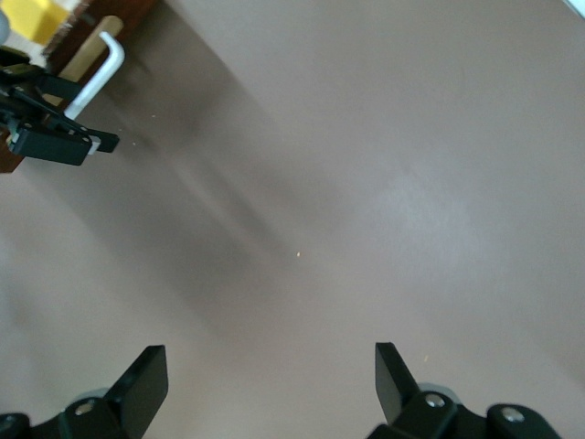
The spot at (187, 283) sits 566 mm from the camera.
From the viewpoint of this photo, the spot at (215, 81) is 522 mm away.
The spot at (220, 184) lies at roughly 539 mm from the camera.
The range from the camera to the spot at (120, 299) is 589 mm.
Measured point to point, the spot at (187, 283) and the spot at (215, 81) are 313 mm apart.
The spot at (186, 33) is at a depth of 520 mm.
The photo places the spot at (206, 232) at a depth of 552 mm.
From the lens, the spot at (436, 224) is about 495 mm away.
